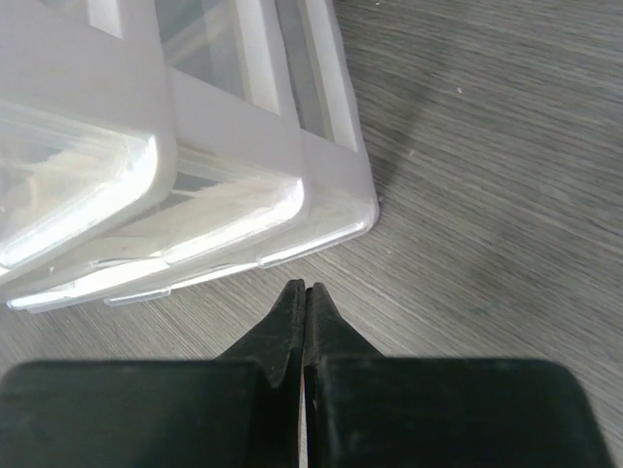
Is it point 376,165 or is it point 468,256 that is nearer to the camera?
point 468,256

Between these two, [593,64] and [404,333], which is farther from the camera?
[404,333]

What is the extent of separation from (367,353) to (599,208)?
139 millimetres

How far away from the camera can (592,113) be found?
171mm

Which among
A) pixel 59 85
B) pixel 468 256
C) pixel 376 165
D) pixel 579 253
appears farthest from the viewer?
pixel 376 165

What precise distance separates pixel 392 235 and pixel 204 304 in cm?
13.9

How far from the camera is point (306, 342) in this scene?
9.0 cm

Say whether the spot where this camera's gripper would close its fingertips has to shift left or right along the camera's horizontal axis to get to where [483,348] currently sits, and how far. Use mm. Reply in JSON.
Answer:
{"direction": "right", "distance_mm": 80}

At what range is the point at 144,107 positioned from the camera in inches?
3.16

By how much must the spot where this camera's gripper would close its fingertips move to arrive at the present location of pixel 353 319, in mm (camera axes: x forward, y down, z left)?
(73, 25, -25)

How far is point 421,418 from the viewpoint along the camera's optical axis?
0.102 ft

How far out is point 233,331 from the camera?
266 mm

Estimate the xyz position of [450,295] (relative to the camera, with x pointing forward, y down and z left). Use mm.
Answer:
(197, 29, -65)

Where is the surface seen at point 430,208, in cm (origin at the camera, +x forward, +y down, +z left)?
(20.4, -1.2, -5.8)

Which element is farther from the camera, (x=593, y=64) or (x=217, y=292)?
(x=217, y=292)

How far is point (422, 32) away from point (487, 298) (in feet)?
0.44

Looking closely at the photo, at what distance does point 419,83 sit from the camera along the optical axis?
0.21 metres

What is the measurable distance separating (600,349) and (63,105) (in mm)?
195

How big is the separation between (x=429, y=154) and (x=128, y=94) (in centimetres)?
15.7

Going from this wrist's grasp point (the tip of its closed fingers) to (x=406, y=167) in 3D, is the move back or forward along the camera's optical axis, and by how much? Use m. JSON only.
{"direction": "forward", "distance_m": 0.062}

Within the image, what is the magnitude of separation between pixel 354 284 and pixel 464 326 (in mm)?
59

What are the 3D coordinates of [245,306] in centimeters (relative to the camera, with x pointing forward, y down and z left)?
(26.2, 4.5, 4.1)

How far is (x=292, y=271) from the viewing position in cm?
24.4

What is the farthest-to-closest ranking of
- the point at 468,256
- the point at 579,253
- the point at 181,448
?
the point at 468,256 > the point at 579,253 > the point at 181,448

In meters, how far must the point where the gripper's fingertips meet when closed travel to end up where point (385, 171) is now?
0.10

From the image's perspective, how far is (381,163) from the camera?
219 mm

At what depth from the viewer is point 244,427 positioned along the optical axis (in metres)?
0.04
